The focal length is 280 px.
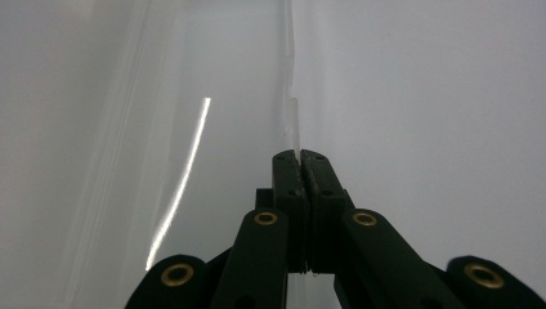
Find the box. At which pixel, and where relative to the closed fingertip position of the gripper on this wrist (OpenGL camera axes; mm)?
[292, 119], offset (1, 26, -32)

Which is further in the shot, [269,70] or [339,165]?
[269,70]

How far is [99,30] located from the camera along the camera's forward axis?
0.178 meters

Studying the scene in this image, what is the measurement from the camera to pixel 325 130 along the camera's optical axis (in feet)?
0.468

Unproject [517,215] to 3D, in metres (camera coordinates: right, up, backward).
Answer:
(0.107, -0.027, -0.122)

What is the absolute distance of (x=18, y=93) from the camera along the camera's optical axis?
0.544 feet

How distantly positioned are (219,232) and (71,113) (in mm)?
111

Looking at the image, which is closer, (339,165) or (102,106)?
(339,165)

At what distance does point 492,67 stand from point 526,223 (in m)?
0.081

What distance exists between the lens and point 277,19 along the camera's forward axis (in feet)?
0.557

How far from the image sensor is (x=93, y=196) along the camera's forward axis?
0.140 m

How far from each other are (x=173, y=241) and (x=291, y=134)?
0.251 feet

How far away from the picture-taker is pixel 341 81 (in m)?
0.152

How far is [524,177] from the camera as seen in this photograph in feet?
0.418

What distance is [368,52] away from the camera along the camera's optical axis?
15.7 centimetres

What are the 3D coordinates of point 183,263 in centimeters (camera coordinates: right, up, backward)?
(-2.0, -2.4, -6.1)

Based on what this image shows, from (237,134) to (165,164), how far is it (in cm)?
4.0
